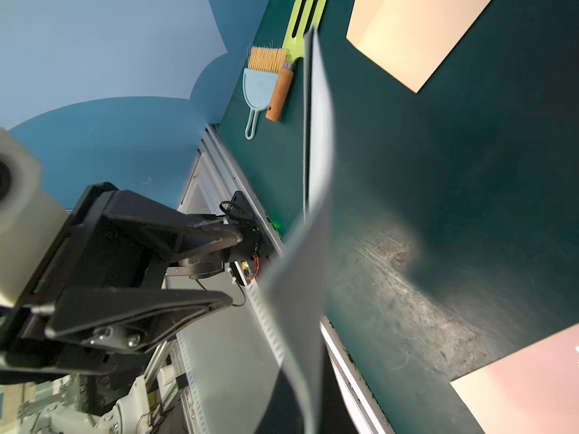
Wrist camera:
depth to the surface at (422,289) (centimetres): 26.2
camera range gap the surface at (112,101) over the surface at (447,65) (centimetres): 24.9
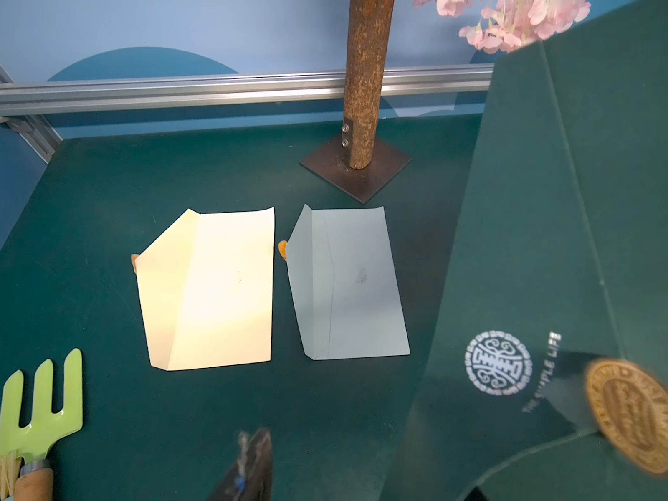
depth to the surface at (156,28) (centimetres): 43.1
